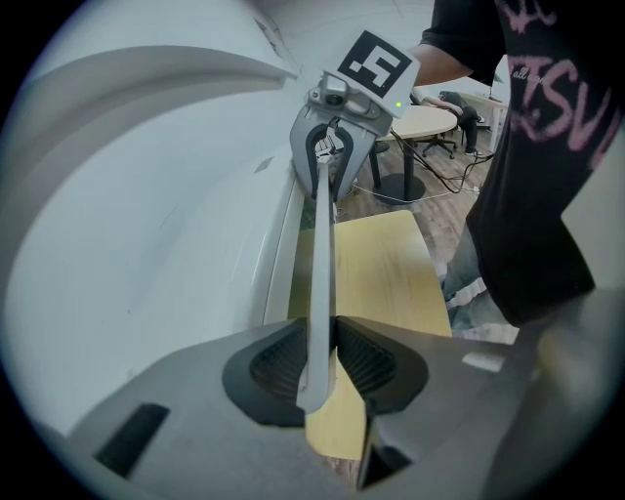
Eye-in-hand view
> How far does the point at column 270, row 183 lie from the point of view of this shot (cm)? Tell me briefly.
Looks like 17.8 cm.
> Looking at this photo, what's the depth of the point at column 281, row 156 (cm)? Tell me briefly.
Approximately 22.3 cm.
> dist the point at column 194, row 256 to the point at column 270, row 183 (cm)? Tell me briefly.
Just about 13.6 cm.
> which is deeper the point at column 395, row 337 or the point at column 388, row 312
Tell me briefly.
That's the point at column 388, row 312.
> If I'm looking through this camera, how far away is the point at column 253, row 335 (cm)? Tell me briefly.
I'd say 7.2 cm.
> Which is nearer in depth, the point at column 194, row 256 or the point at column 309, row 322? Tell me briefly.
The point at column 309, row 322 is closer.
